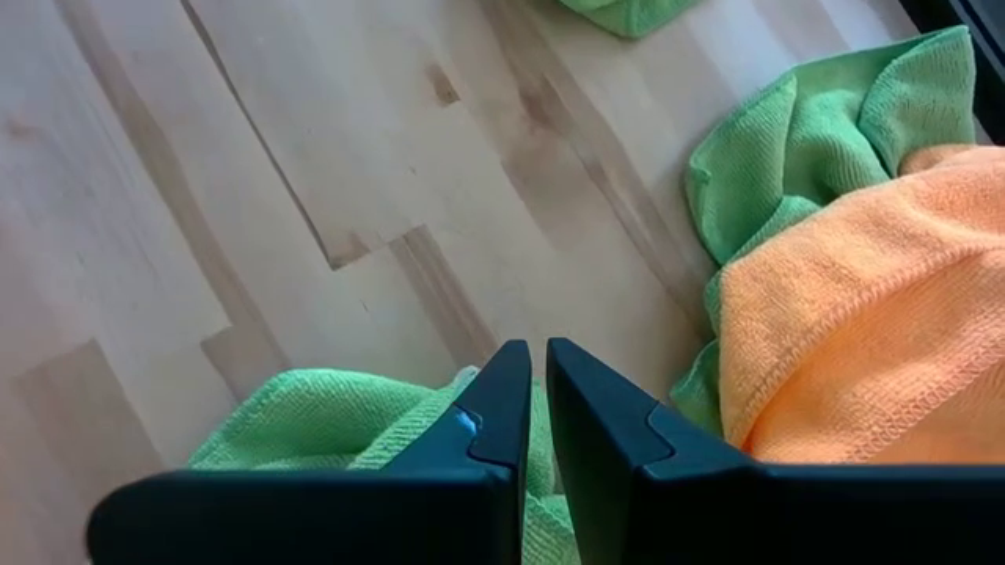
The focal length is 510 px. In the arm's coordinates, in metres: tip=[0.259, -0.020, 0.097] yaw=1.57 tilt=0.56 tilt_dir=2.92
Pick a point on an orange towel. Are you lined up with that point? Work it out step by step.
Orange towel: at (864, 358)
Spot straight below the gripper: (489, 370)
Error right in the image ≈ 0.130 m
Error up in the image ≈ 0.004 m
Image right, in the arm's axes = (cos(yaw), sin(yaw)) = (cos(1.57), sin(1.57)) = (0.001, 1.000)
Image up, in the arm's axes = (-sin(yaw), cos(yaw)) = (-1.000, 0.001)
Move = error right × image right + error up × image up = 0.130 × (0.001, 1.000) + 0.004 × (-1.000, 0.001) = (-0.004, 0.130) m
Goal = tip + move = (0.259, -0.020) + (-0.004, 0.130) = (0.255, 0.110) m
Length of the move = √((-0.004)² + 0.130²) = 0.130 m
Lined up (within 0.02 m)? 0.130 ≥ 0.02, so no
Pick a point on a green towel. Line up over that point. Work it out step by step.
Green towel: at (818, 140)
Spot straight below the gripper: (489, 370)
Error right in the image ≈ 0.159 m
Error up in the image ≈ 0.110 m
Image right, in the arm's axes = (cos(yaw), sin(yaw)) = (cos(1.57), sin(1.57)) = (0.001, 1.000)
Image up, in the arm's axes = (-sin(yaw), cos(yaw)) = (-1.000, 0.001)
Move = error right × image right + error up × image up = 0.159 × (0.001, 1.000) + 0.110 × (-1.000, 0.001) = (-0.110, 0.159) m
Goal = tip + move = (0.259, -0.020) + (-0.110, 0.159) = (0.149, 0.139) m
Length of the move = √((-0.110)² + 0.159²) = 0.193 m
Lined up before moving (within 0.02 m)? 0.193 ≥ 0.02, so no
